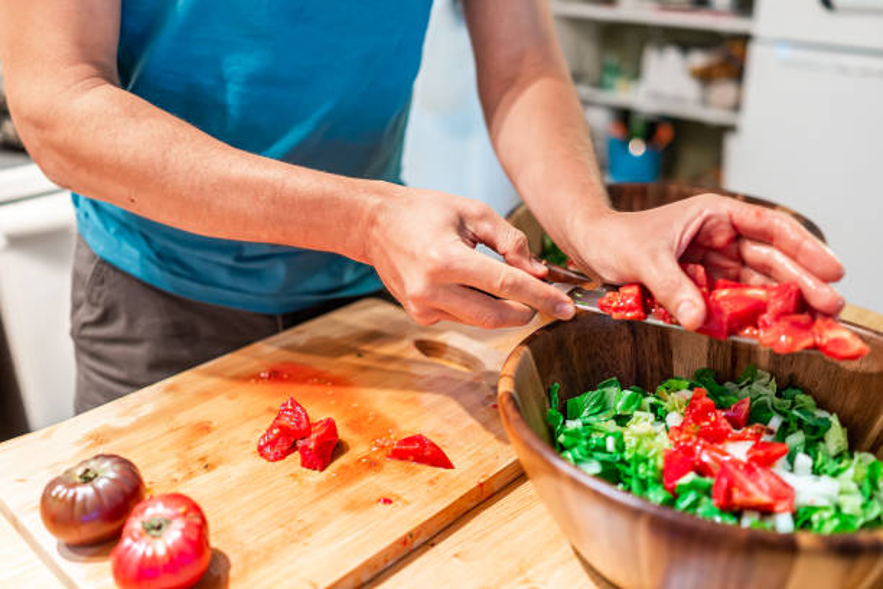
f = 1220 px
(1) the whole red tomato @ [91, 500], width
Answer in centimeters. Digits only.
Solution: 7.5
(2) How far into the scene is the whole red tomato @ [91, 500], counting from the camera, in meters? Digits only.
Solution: 0.838
